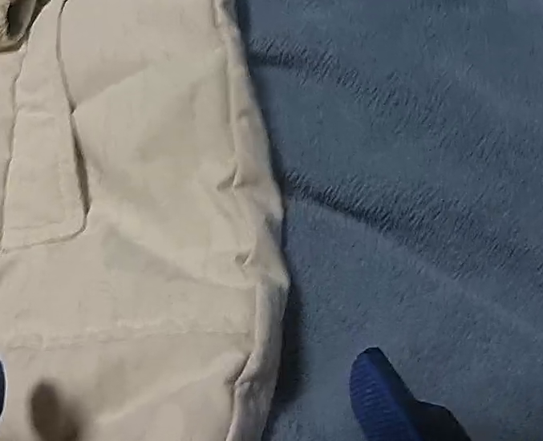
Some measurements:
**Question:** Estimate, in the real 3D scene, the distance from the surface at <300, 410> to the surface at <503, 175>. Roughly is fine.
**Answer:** around 10 centimeters

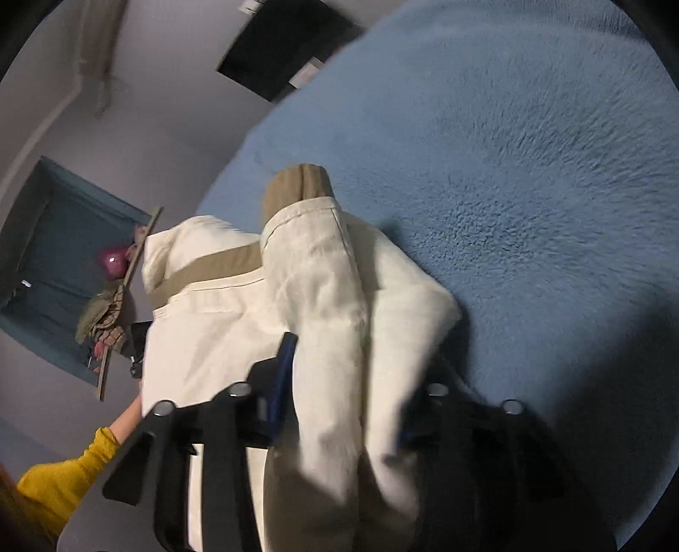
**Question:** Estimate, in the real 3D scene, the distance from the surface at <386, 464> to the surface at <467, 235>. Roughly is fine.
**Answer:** around 11 centimeters

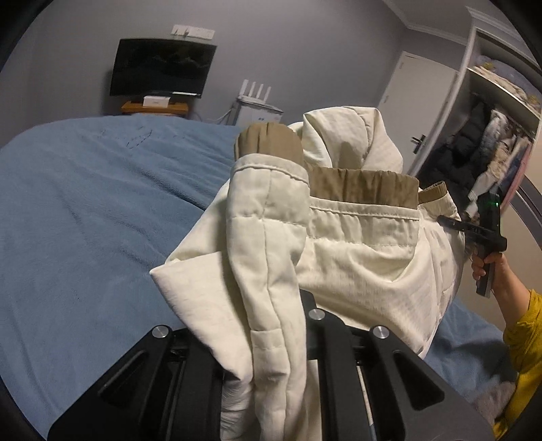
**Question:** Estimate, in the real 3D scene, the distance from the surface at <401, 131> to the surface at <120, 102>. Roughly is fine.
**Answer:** around 274 centimeters

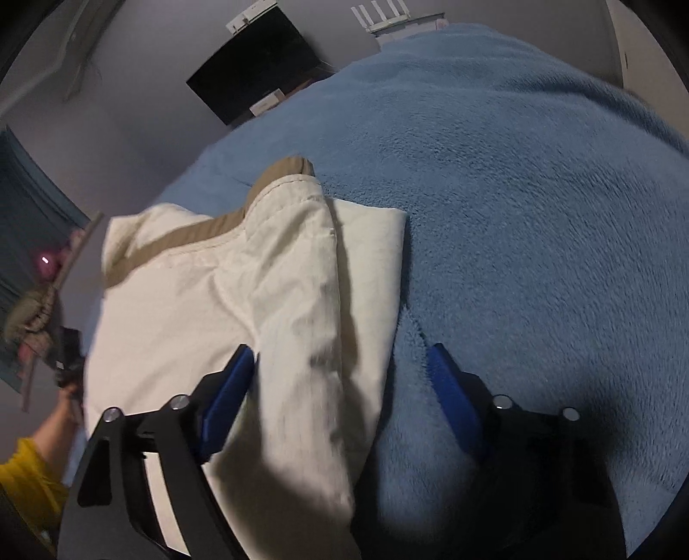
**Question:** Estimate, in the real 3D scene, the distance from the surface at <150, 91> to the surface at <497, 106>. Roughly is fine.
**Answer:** around 210 centimeters

